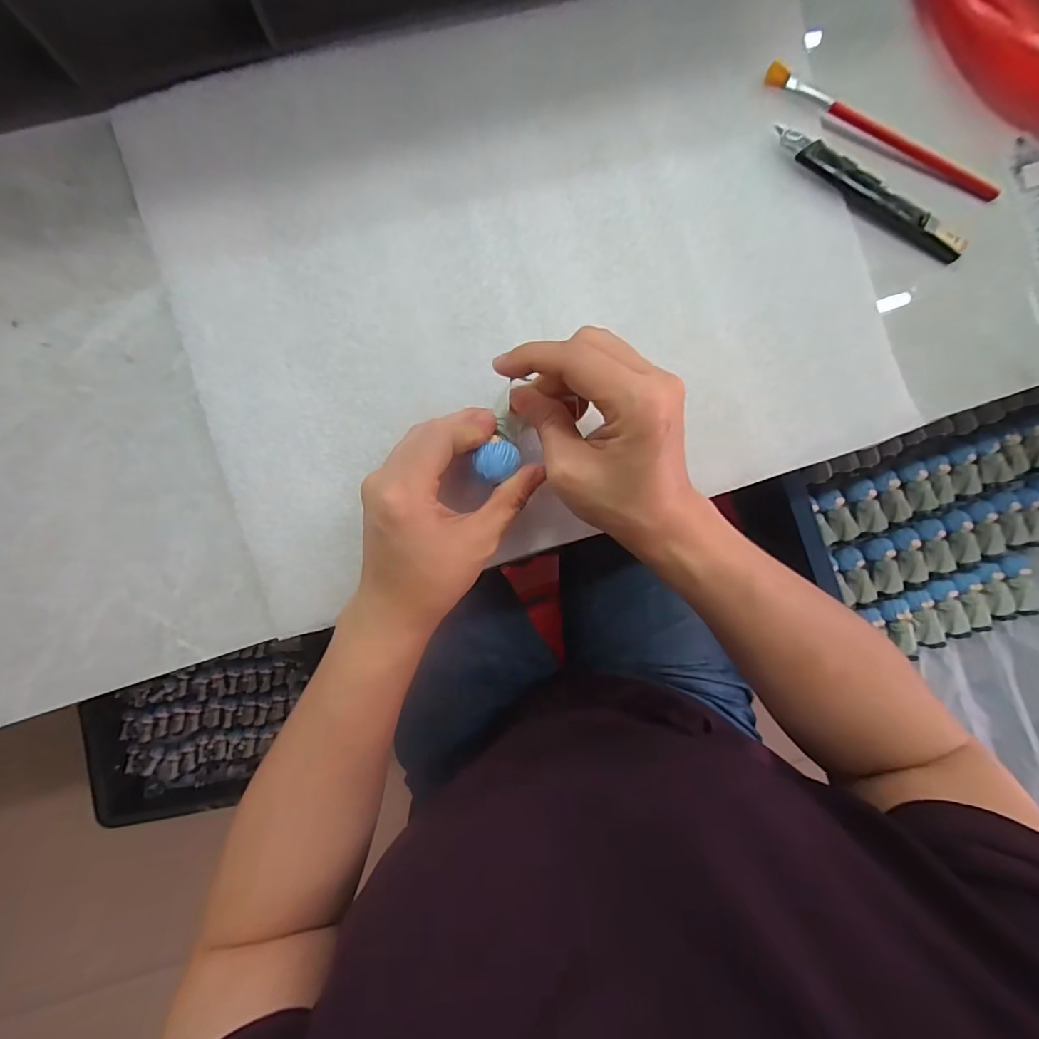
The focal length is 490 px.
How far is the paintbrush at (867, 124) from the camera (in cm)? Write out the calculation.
Opposite edges: (766, 70), (999, 195)
Actual size across the line of sight: about 16.5 cm
Apparent size = sqrt((999 - 766)^2 + (195 - 70)^2) = 264 px
Distance from the camera = focal length * actual size / apparent size = 490 * 16.5 / 264 = 30.6 cm
